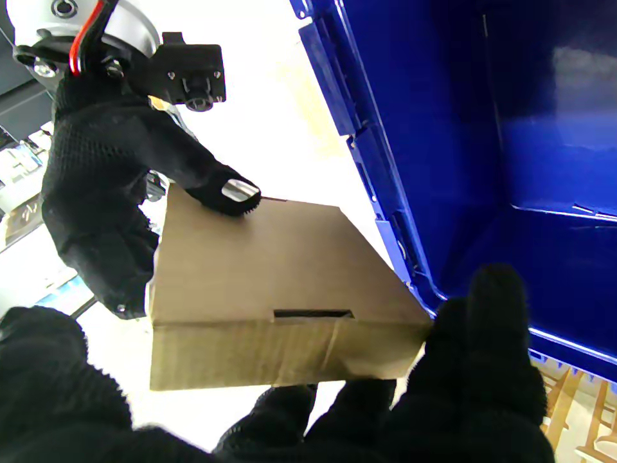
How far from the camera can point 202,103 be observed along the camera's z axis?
241mm

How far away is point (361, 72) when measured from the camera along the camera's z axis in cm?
21.5

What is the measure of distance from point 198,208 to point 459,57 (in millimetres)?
224

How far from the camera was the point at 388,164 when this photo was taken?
24.7 centimetres

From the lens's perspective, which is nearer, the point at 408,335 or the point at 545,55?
the point at 408,335

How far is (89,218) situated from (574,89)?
0.33 meters

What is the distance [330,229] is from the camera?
0.19m

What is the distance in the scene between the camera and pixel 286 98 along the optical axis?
0.52 metres

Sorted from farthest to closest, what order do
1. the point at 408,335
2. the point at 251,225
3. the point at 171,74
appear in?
1. the point at 171,74
2. the point at 251,225
3. the point at 408,335

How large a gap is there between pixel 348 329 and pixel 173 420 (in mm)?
679

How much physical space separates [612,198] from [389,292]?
0.835 ft

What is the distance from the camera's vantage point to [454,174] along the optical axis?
0.952ft

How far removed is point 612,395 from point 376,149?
1.970 ft

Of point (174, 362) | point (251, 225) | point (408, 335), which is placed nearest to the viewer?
point (174, 362)

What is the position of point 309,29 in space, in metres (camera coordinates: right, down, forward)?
(0.001, -0.114, 0.203)

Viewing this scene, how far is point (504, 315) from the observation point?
0.350 feet

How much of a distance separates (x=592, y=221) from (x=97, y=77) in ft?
1.27

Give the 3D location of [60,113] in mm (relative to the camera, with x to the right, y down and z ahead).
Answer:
(-134, -63, 196)

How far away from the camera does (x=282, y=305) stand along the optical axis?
0.12 metres

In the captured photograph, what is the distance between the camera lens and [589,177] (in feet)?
0.92

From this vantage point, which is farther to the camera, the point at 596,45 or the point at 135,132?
the point at 596,45

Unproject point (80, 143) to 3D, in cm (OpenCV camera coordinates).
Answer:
(-11.3, -4.3, 17.9)

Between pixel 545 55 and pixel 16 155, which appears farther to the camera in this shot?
pixel 16 155
